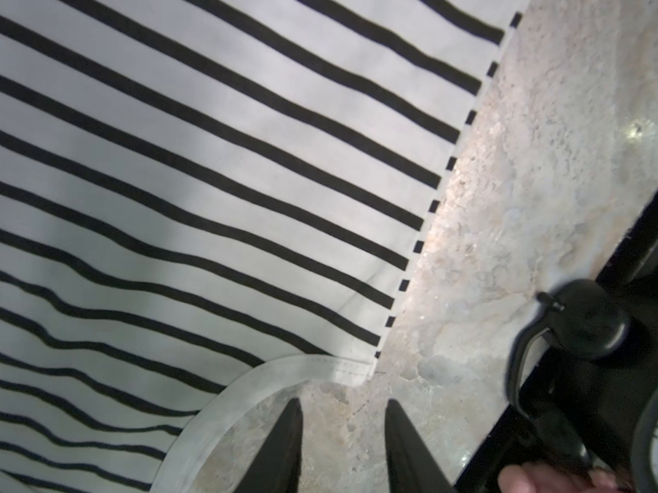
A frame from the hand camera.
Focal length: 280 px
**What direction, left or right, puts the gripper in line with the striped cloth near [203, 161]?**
For alignment with the striped cloth near [203, 161], the direction of travel is left.

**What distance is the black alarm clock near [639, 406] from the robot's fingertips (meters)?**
The Euclidean distance from the gripper fingertips to the black alarm clock near [639, 406] is 0.126 meters.

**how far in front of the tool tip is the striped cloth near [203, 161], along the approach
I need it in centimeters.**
Measured along the approach axis, the fingertips are short of the striped cloth near [203, 161] by 6.0 centimeters.

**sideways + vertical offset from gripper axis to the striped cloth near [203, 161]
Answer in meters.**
Aligning the claw with the striped cloth near [203, 161] in gripper coordinates takes 0.057 meters to the left and 0.067 meters up.

